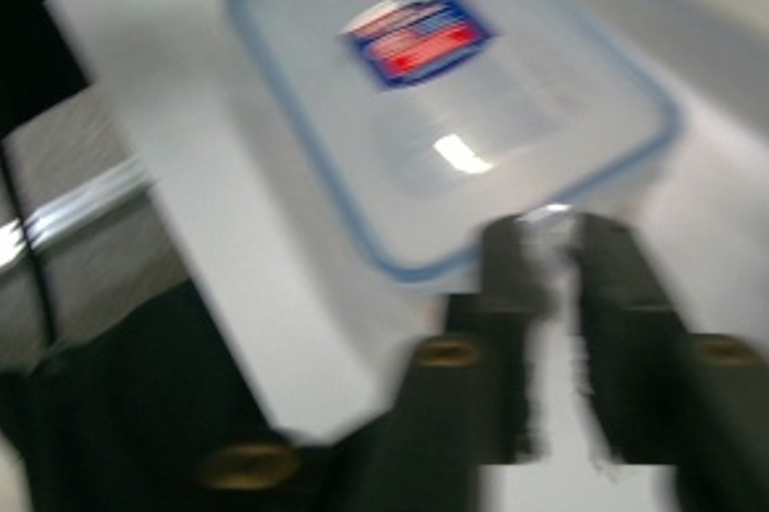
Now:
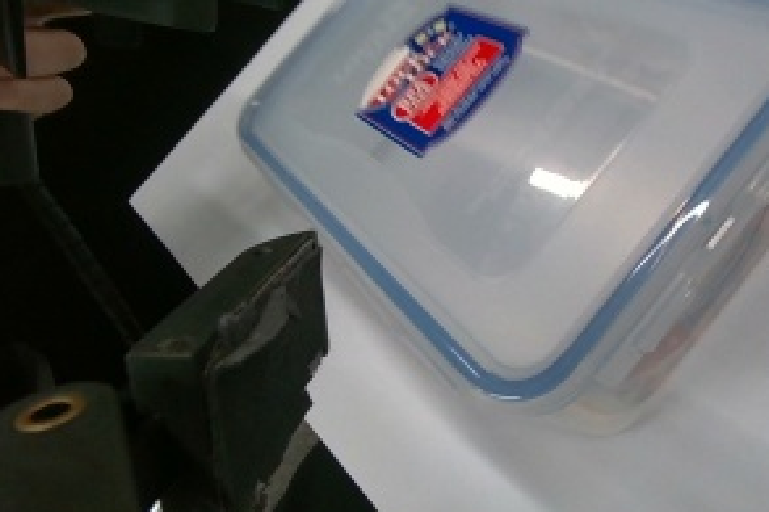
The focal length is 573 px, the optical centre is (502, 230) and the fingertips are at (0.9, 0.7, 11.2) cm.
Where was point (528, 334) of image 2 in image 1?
[416, 243]
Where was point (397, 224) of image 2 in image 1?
[348, 132]
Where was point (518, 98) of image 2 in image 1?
[471, 81]
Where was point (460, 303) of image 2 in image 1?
[375, 205]
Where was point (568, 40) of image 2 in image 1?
[524, 55]
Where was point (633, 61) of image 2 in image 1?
[559, 92]
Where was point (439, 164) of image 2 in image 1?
[396, 103]
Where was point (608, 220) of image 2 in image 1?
[498, 192]
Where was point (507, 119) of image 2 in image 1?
[459, 92]
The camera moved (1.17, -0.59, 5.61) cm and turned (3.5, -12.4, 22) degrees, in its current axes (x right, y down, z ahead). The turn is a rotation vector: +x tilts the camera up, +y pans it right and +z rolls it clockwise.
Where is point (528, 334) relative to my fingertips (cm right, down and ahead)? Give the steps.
Same point in image 1: (416, 243)
Lens distortion: small
Corrected for the turn = (416, 243) rotated by (-3.5, 12.4, -22) degrees = (555, 285)
Shift in y = 285 - 334 = -49 px
Pixels from centre = 285 - 230 = 55 px
Depth = (focal length * move down - pixels from centre * move ahead) / shift = (573 * (-0.59) - 55 * 5.61) / (-49) = (-338.07 - 308.55) / (-49) = -646.62 / (-49) = 13.2 cm
Right of the camera = (x - centre x) * depth / focal length = (528 - 502) * 13.2 / 573 = 0.6 cm
Down from the camera = (y - centre y) * depth / focal length = (334 - 230) * 13.2 / 573 = 2.4 cm
Offset = (right, down, depth) - fingertips = (0.6, 2.4, 13.2) - (0.9, 0.7, 11.2) = (-0.3, 1.7, 2.0) cm
Would the fingertips close on that exact spot? no
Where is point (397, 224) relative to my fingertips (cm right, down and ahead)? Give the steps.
Same point in image 1: (348, 132)
Lens distortion: small
Corrected for the turn = (348, 132) rotated by (-3.5, 12.4, -22) degrees = (456, 209)
Shift in x = 456 - 397 = 59 px
Pixels from centre = 456 - 502 = -46 px
Depth = (focal length * move right - pixels from centre * move ahead) / shift = (573 * 1.17 - (-46) * 5.61) / 59 = (670.41 - (-258.06)) / 59 = 928.47 / 59 = 15.7 cm
Right of the camera = (x - centre x) * depth / focal length = (397 - 502) * 15.7 / 573 = -2.9 cm
Down from the camera = (y - centre y) * depth / focal length = (224 - 230) * 15.7 / 573 = -0.2 cm
Offset = (right, down, depth) - fingertips = (-2.9, -0.2, 15.7) - (0.9, 0.7, 11.2) = (-3.8, -0.9, 4.5) cm
Would the fingertips close on that exact spot? no
